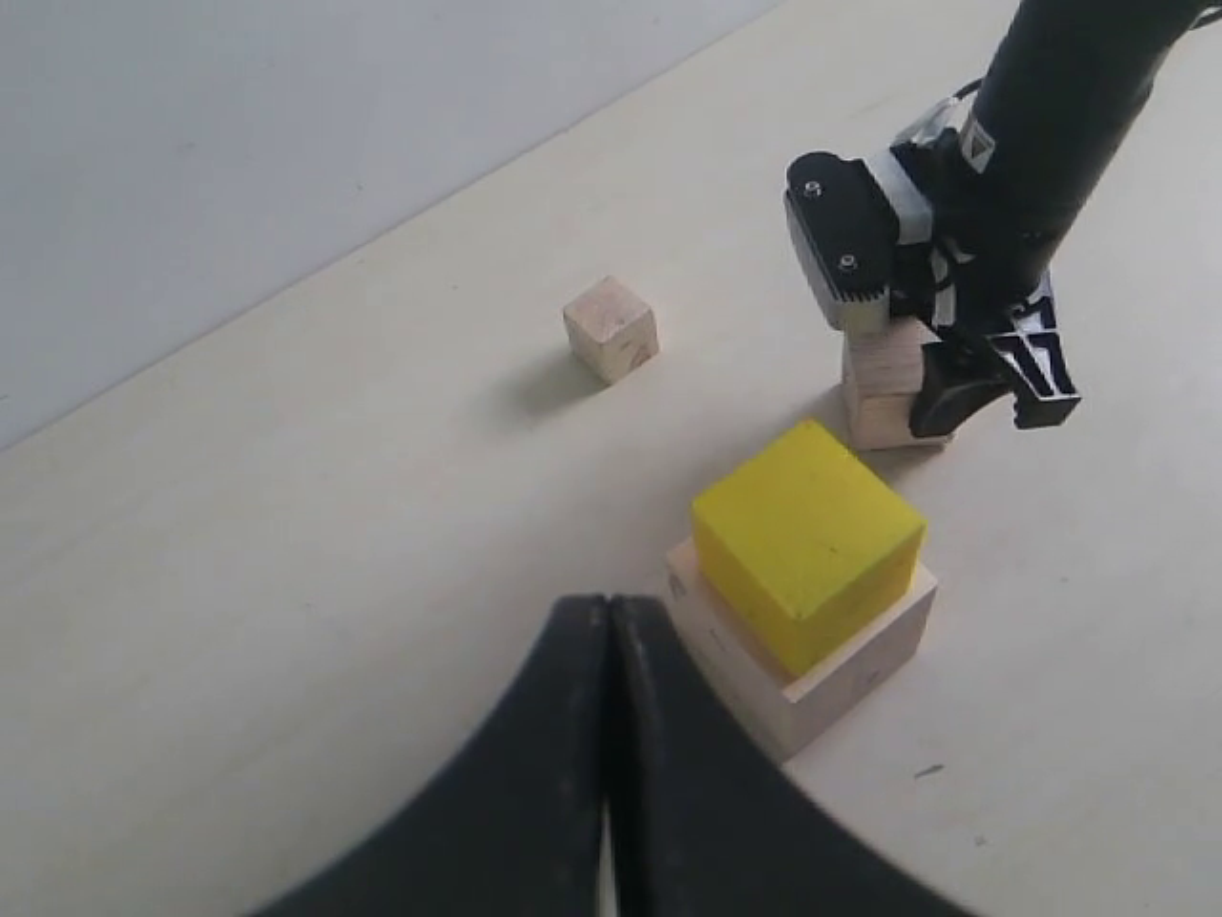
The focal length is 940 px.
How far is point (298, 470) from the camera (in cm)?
55.9
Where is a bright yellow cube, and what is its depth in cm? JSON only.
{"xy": [808, 543], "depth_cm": 32.9}
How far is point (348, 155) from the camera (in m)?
0.612
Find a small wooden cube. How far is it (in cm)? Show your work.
Location: (608, 323)
Edge pixels: (586, 293), (637, 365)
Span in pixels = sqrt((637 - 586)^2 + (365 - 293)^2) = 88 px
True span ≈ 5.2 cm
Depth = focal length * true span / span in pixels = 940 * 5.2 / 88 = 55.5 cm
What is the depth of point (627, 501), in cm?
51.3
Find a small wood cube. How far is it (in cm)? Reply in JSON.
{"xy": [884, 363], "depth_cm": 45.8}
